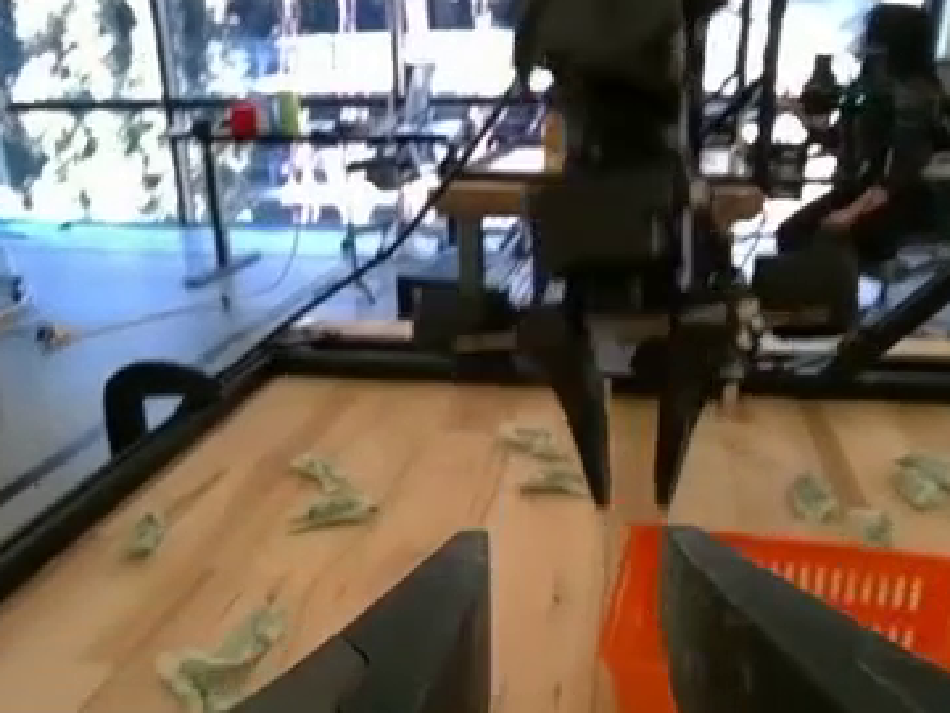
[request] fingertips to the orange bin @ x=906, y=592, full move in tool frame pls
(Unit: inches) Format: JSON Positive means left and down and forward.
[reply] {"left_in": -6.9, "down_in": 6.1, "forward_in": 9.7}
